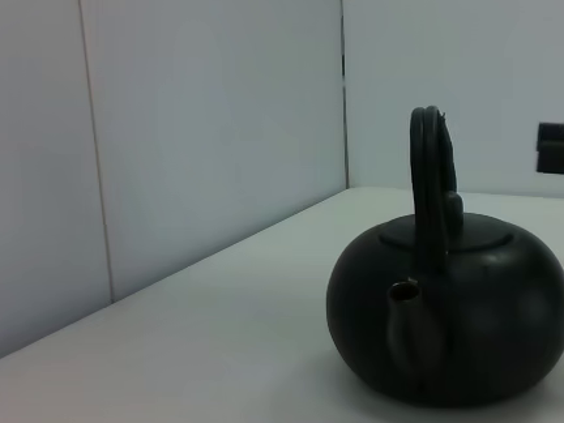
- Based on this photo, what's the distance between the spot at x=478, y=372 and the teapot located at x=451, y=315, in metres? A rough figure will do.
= 0.03
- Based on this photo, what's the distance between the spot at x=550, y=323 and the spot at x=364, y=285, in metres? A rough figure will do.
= 0.10
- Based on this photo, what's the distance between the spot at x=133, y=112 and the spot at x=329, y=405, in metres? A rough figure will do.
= 0.31
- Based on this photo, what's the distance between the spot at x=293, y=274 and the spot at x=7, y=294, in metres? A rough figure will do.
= 0.23
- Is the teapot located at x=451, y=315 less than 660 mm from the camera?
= yes
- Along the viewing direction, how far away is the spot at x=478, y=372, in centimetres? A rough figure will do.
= 40
